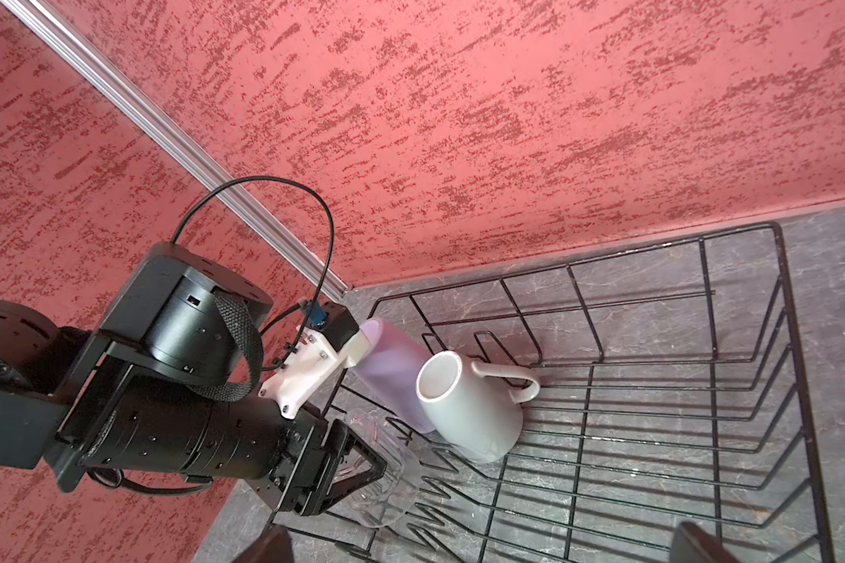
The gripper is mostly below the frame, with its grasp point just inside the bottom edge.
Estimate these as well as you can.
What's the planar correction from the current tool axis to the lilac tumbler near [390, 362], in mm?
It's 94 mm left and 126 mm down.
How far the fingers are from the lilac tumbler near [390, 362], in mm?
About 332 mm from the lilac tumbler near [390, 362].
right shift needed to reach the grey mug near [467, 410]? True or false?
false
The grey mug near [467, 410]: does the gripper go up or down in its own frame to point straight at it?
The gripper should go down.
